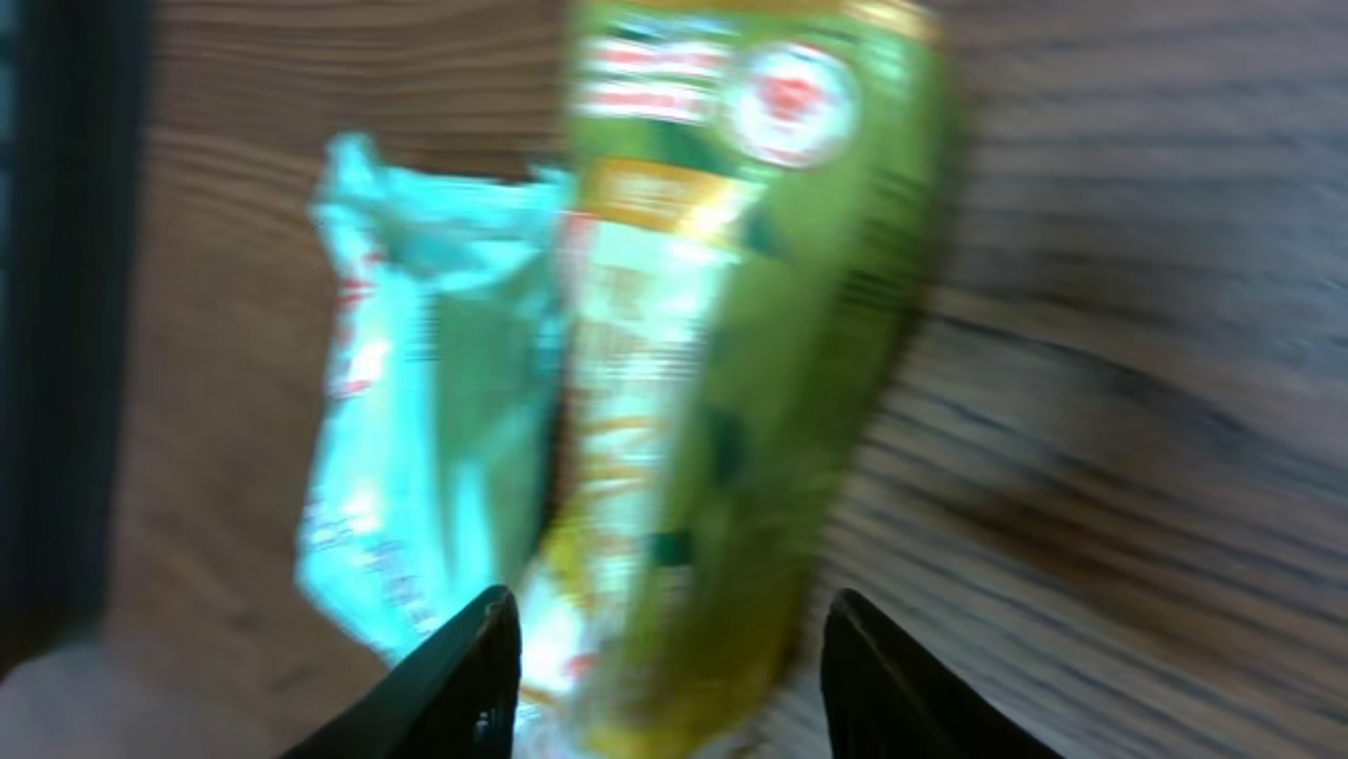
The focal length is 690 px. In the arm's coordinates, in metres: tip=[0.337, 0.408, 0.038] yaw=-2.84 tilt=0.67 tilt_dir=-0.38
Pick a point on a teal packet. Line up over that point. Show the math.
Teal packet: at (428, 481)
Where the gripper would land: (697, 608)
Offset right in the image ≈ -0.064 m
Offset up in the image ≈ 0.012 m
Image right, in the arm's axes = (cos(yaw), sin(yaw)) = (cos(-2.84), sin(-2.84)) = (-0.955, -0.297)
Image up, in the arm's axes = (-sin(yaw), cos(yaw)) = (0.297, -0.955)
Move = offset right × image right + offset up × image up = -0.064 × (-0.955, -0.297) + 0.012 × (0.297, -0.955) = (0.065, 0.008) m
Target = tip + move = (0.337, 0.408) + (0.065, 0.008) = (0.402, 0.416) m
Length of the move = √(0.065² + 0.008²) = 0.065 m
Already lined up (within 0.02 m)? 0.065 ≥ 0.02, so no
